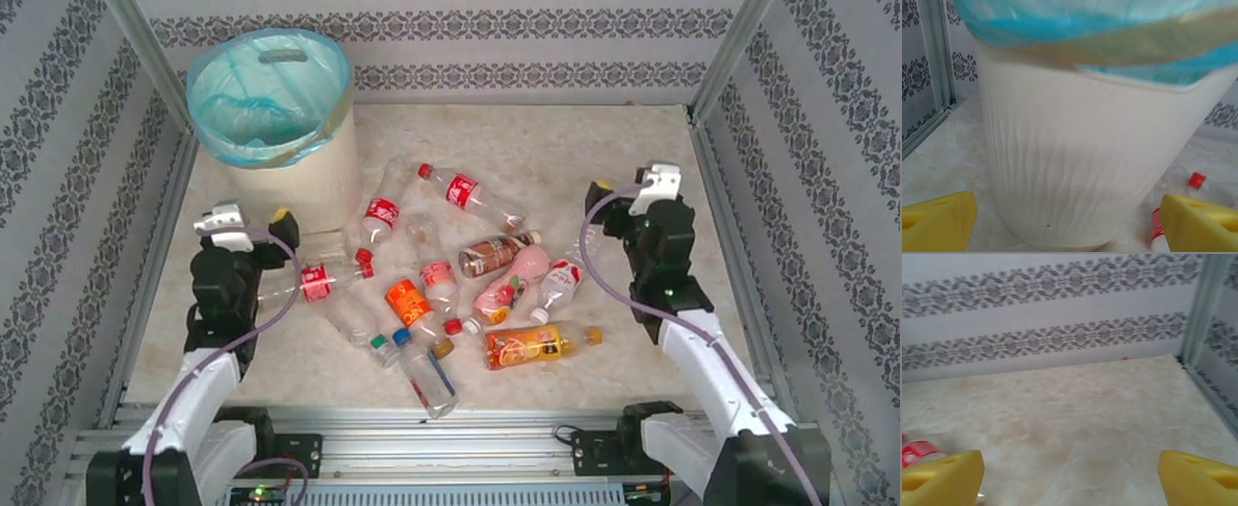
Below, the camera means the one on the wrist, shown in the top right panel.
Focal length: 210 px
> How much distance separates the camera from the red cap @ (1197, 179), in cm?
The distance between the lens and the red cap @ (1197, 179) is 37.1 cm.
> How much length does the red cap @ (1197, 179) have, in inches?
Taking its longest dimension, the red cap @ (1197, 179) measures about 1.2 in.
